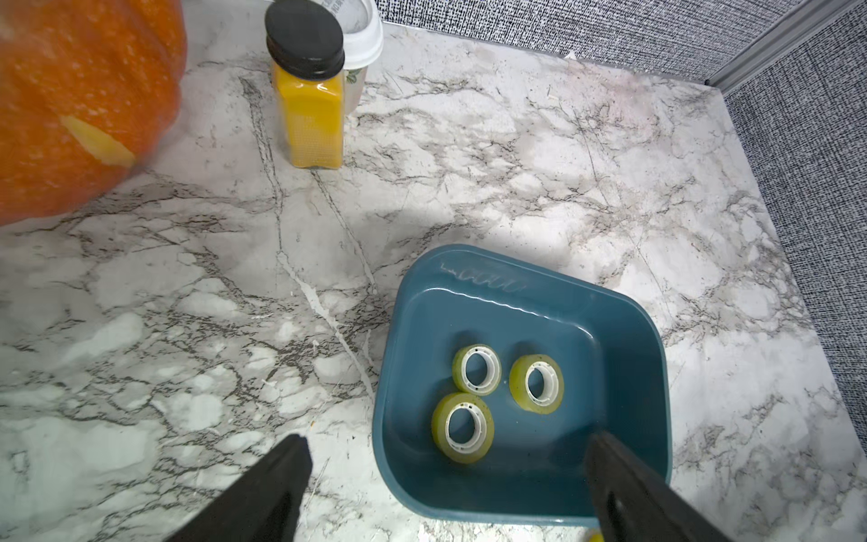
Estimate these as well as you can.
Determine the axial distance between the fingertips and the black-capped yellow bottle near (x=313, y=116).
[a] 29.2 centimetres
[b] 52.1 centimetres
[c] 9.2 centimetres
[d] 16.4 centimetres
d
Must the end effector translate rightward to align with the black-capped yellow bottle near (x=313, y=116)?
[a] No
[b] Yes
a
In the wrist-mounted camera's picture, how far above or below the tool's aim does the black-capped yellow bottle near (x=313, y=116) appear?
[a] 8.6 centimetres up
[b] 8.6 centimetres down
a
